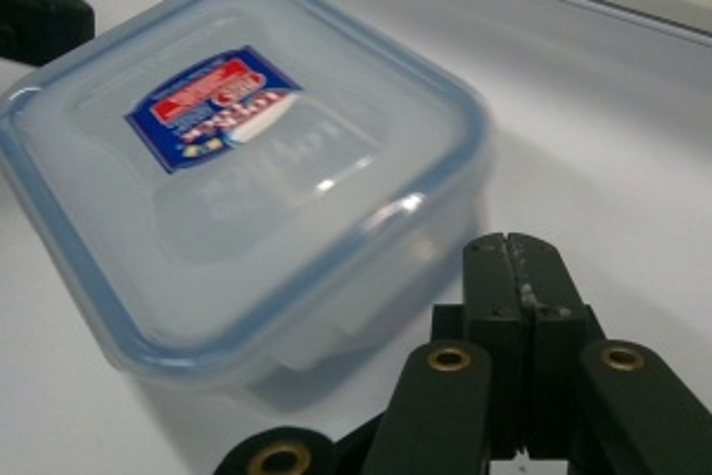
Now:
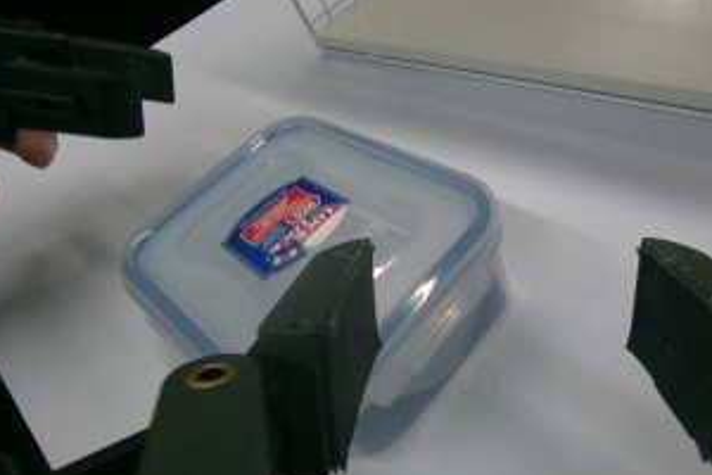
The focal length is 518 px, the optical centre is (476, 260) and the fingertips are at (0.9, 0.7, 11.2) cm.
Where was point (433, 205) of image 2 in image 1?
[410, 112]
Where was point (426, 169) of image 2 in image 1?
[410, 65]
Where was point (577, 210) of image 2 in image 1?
[595, 152]
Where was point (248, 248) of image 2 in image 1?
[157, 127]
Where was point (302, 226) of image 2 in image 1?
[234, 111]
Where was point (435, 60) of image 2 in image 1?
out of view
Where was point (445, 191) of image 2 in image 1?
[429, 97]
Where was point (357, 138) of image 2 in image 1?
[330, 11]
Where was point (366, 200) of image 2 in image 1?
[325, 92]
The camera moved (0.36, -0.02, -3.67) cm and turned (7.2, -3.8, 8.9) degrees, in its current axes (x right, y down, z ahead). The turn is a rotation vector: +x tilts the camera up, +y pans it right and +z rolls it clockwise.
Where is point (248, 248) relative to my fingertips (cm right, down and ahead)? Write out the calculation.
Same point in image 1: (157, 127)
Lens distortion: small
Without the rotation = (157, 127) rotated by (-7.2, 3.8, -8.9) degrees = (197, 243)
Disparity in x = 197 - 248 = -51 px
Pixels from centre = 197 - 476 = -279 px
Depth = (focal length * move right - pixels from centre * move ahead) / disparity = (518 * 0.36 - (-279) * (-3.67)) / (-51) = (186.48 - 1023.93) / (-51) = -837.45 / (-51) = 16.4 cm
Right of the camera = (x - centre x) * depth / focal length = (248 - 476) * 16.4 / 518 = -7.2 cm
Down from the camera = (y - centre y) * depth / focal length = (248 - 260) * 16.4 / 518 = -0.4 cm
Offset = (right, down, depth) - fingertips = (-7.2, -0.4, 16.4) - (0.9, 0.7, 11.2) = (-8.1, -1.1, 5.2) cm
If I closed now, would that point be between the fingertips? no
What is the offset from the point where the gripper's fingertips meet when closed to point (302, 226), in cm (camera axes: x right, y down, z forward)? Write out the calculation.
Same point in image 1: (234, 111)
Lens distortion: small
Without the rotation = (234, 111) rotated by (-7.2, 3.8, -8.9) degrees = (265, 217)
Disparity in x = 265 - 302 = -37 px
Pixels from centre = 265 - 476 = -211 px
Depth = (focal length * move right - pixels from centre * move ahead) / disparity = (518 * 0.36 - (-211) * (-3.67)) / (-37) = (186.48 - 774.37) / (-37) = -587.89 / (-37) = 15.9 cm
Right of the camera = (x - centre x) * depth / focal length = (302 - 476) * 15.9 / 518 = -5.3 cm
Down from the camera = (y - centre y) * depth / focal length = (226 - 260) * 15.9 / 518 = -1.0 cm
Offset = (right, down, depth) - fingertips = (-5.3, -1.0, 15.9) - (0.9, 0.7, 11.2) = (-6.2, -1.7, 4.7) cm
If I closed now, would that point be between the fingertips? no
